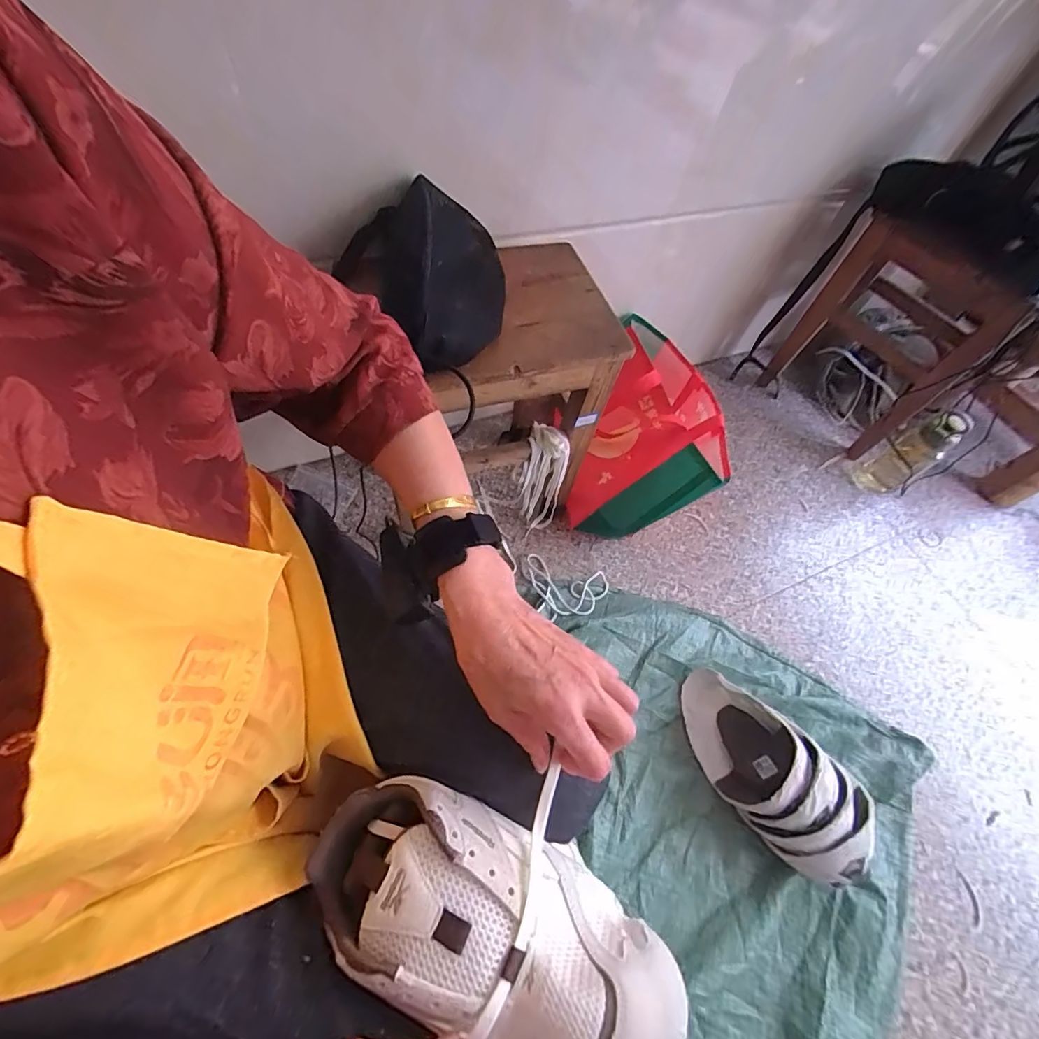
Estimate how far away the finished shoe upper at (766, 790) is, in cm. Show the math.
Endpoints: (679, 693), (868, 864)
Real span ≈ 39.1 cm
Span in the image = √((868 − 679)² + (864 − 693)²) = 255 px
Focal length ≈ 470 px
Depth = focal length × real span ÷ span in the image = 470 × 39.1 ÷ 255 = 72.1 cm
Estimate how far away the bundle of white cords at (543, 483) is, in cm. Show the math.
Endpoints: (557, 429), (527, 529)
Real span ≈ 19.6 cm
Span in the image = √((557 − 527)² + (529 − 429)²) = 104 px
Depth = focal length × real span ÷ span in the image = 470 × 19.6 ÷ 104 = 88.6 cm
